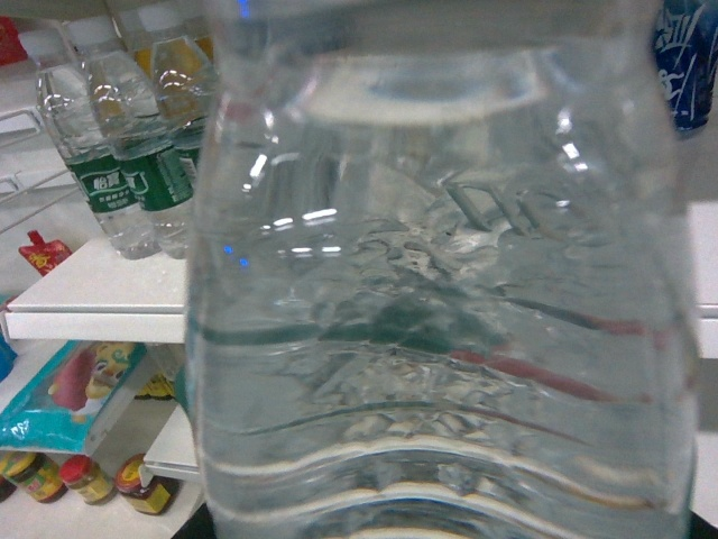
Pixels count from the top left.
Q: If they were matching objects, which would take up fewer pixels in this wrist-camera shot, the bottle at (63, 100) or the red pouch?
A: the red pouch
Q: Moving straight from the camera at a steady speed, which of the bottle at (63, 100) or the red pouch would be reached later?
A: the red pouch
